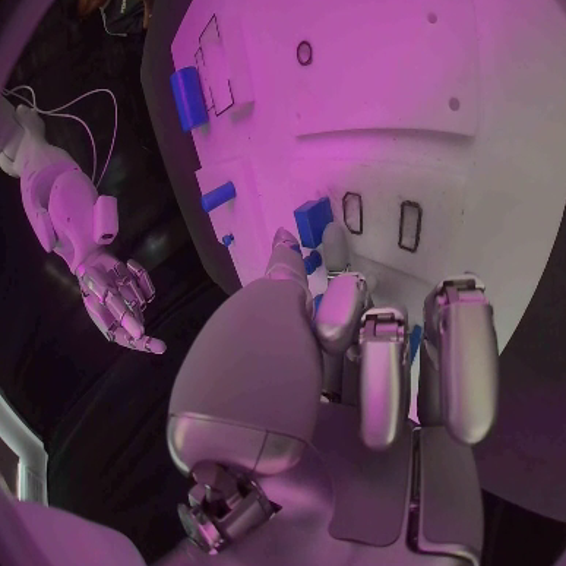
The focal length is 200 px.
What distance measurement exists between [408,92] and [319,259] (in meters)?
0.129

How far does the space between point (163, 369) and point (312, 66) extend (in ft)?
2.944

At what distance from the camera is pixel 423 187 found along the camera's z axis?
0.081 metres

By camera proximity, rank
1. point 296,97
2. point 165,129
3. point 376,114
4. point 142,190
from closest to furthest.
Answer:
1. point 376,114
2. point 296,97
3. point 165,129
4. point 142,190

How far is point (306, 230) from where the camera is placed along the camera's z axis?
0.129 m

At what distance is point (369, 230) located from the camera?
0.119 m

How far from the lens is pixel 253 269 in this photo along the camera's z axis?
28.0 centimetres

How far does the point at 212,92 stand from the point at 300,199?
12.3 centimetres

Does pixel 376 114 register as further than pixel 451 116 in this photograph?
Yes

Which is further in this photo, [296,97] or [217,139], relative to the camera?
[217,139]

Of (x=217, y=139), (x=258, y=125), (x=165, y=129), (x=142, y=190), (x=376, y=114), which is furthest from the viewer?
(x=142, y=190)

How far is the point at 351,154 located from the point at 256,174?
0.351ft

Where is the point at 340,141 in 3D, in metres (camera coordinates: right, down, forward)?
(0.034, -0.072, 0.111)

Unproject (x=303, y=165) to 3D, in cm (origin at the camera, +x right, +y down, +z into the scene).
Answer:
(1.4, -7.0, 14.0)

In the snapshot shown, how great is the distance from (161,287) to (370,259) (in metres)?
0.946

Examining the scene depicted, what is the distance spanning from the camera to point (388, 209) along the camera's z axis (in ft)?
0.335

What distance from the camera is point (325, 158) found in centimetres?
12.3

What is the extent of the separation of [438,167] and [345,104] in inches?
2.21

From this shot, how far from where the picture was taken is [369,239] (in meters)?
0.122

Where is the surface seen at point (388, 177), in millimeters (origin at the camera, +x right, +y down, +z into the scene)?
(56, -47, 93)

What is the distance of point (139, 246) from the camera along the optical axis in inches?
29.22

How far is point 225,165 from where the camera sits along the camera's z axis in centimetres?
20.9

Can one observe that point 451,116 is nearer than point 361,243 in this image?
Yes
